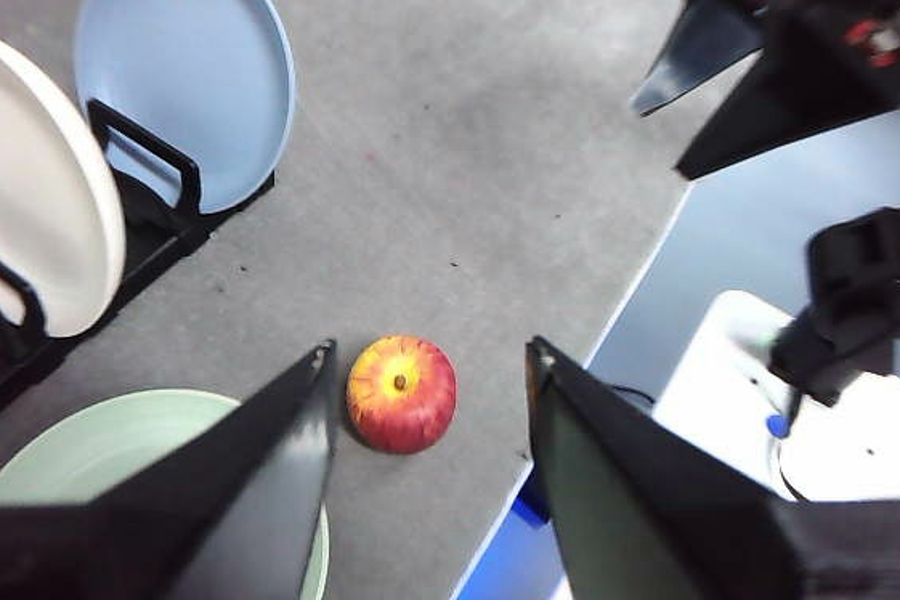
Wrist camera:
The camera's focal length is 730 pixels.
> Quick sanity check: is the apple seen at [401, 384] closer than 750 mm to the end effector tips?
yes
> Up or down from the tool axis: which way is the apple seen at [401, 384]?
down
